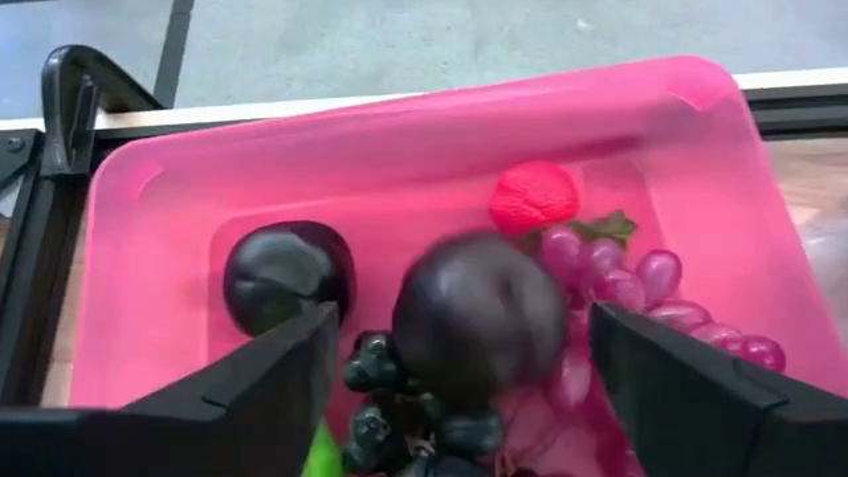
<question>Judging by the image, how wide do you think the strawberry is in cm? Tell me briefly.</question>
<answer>Approximately 3.9 centimeters.</answer>
